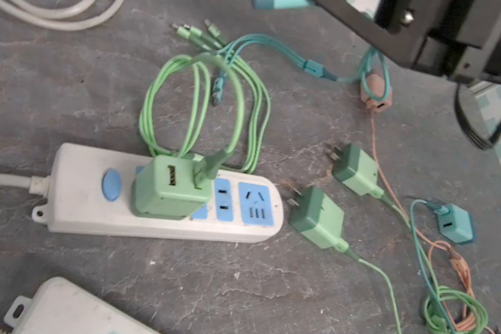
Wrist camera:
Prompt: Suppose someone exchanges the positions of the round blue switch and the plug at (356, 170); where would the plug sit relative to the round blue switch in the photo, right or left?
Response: Left

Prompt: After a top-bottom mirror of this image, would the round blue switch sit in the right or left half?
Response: Left

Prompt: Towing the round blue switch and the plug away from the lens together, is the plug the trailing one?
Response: No

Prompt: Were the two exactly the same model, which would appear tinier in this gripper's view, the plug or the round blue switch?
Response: The plug

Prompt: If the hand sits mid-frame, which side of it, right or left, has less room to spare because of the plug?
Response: Right

